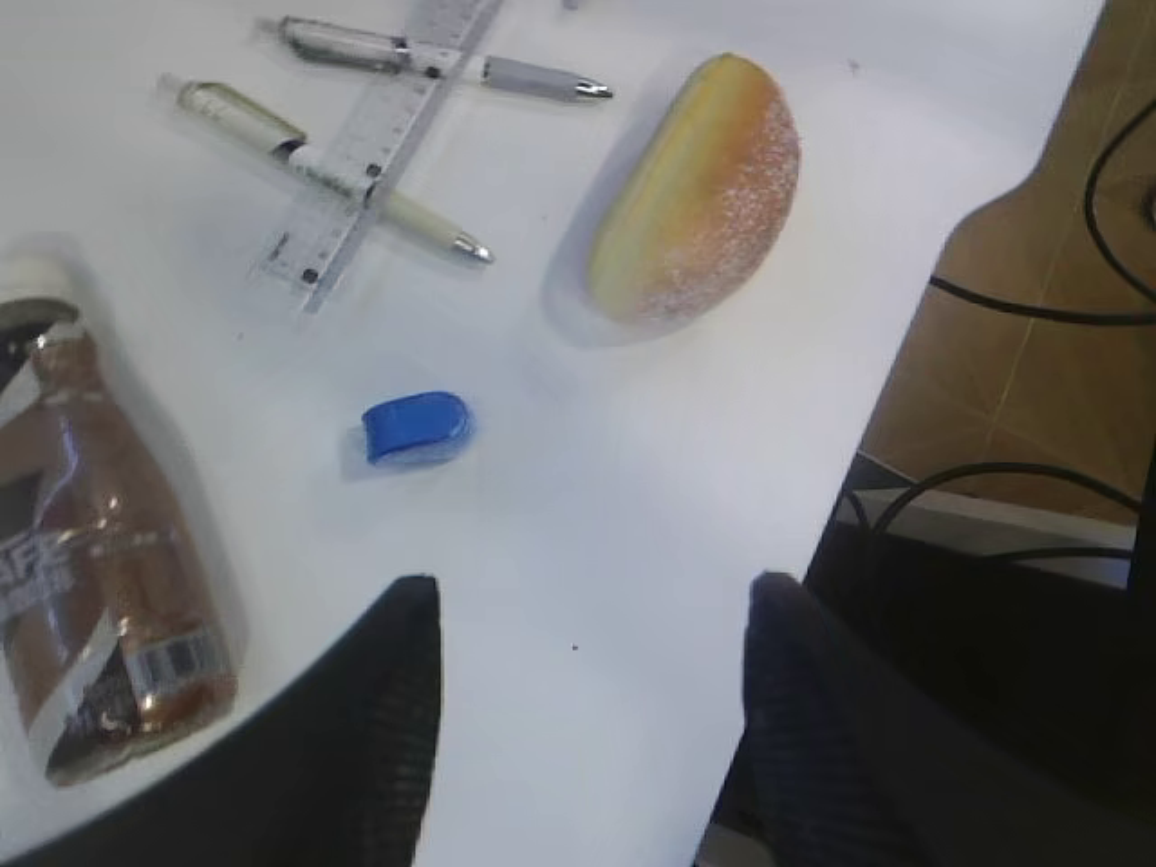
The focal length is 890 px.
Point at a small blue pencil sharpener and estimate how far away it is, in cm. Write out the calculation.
Position in the image: (416, 428)
Opposite edges: (366, 437), (473, 422)
Size in pixels = √((473 - 366)² + (437 - 422)²) = 108 px
Physical size ≈ 3.8 cm
Depth = focal length × physical size / size in pixels = 890 × 3.8 / 108 = 31.3 cm
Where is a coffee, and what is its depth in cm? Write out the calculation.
Position in the image: (100, 559)
Opposite edges: (25, 332), (147, 753)
Size in pixels = √((147 - 25)² + (753 - 332)²) = 438 px
Physical size ≈ 13.9 cm
Depth = focal length × physical size / size in pixels = 890 × 13.9 / 438 = 28.2 cm
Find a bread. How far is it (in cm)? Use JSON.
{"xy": [696, 192], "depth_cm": 32.1}
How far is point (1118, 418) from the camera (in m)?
1.195
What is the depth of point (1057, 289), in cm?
122.0
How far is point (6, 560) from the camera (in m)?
0.264
